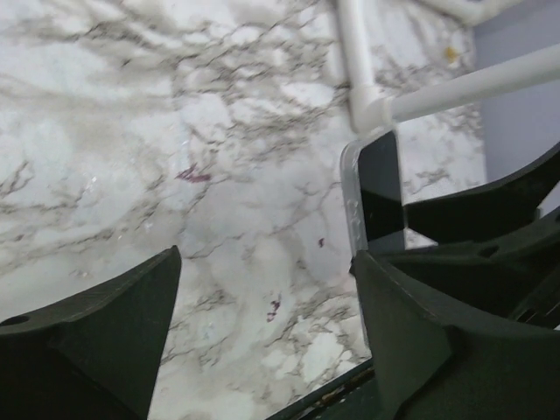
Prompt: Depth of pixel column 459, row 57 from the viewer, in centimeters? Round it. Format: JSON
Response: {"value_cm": 59}

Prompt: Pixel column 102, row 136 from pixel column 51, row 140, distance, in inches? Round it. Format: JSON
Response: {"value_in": 1}

